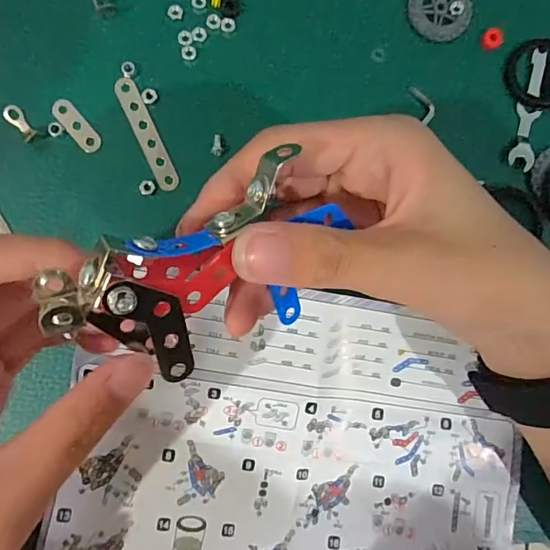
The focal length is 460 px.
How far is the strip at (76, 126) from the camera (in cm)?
22.6
